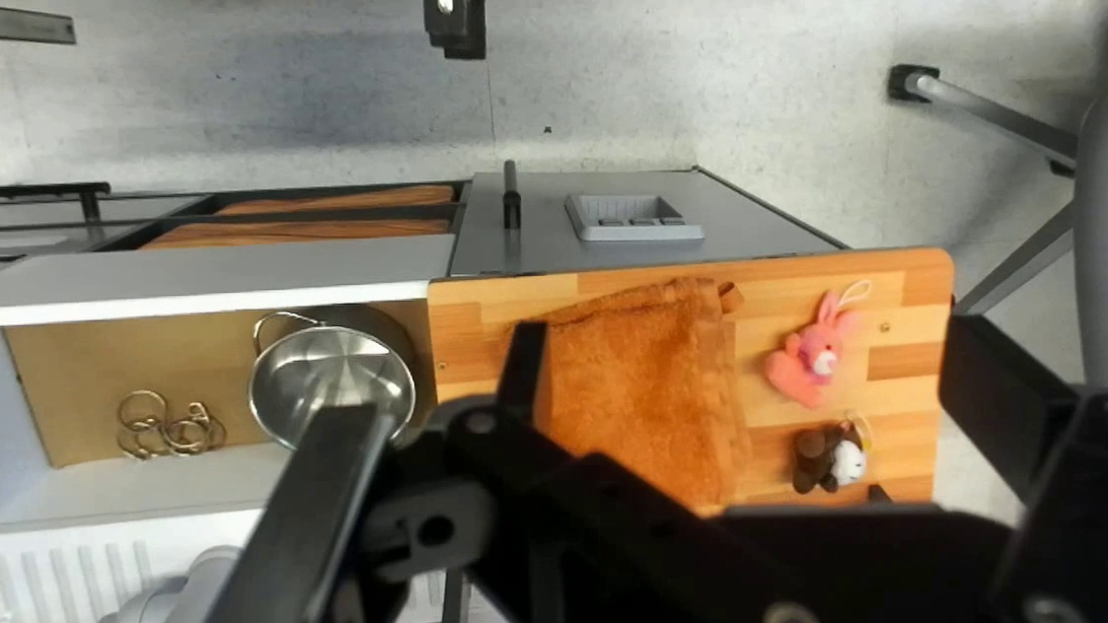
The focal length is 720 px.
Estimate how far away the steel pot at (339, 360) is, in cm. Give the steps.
True span ≈ 11.8 cm
Opposite edges: (250, 381), (412, 370)
Apparent span = √((412 - 250)² + (381 - 370)²) = 162 px
Distance from the camera = focal length × true span / apparent span = 720 × 11.8 / 162 = 52.4 cm
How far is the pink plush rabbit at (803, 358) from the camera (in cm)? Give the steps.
True span ≈ 8.6 cm
Opposite edges: (787, 395), (833, 292)
Apparent span = √((833 - 787)² + (395 - 292)²) = 113 px
Distance from the camera = focal length × true span / apparent span = 720 × 8.6 / 113 = 54.8 cm
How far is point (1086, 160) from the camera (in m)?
0.665
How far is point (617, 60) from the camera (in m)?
1.033
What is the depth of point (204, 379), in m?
0.585
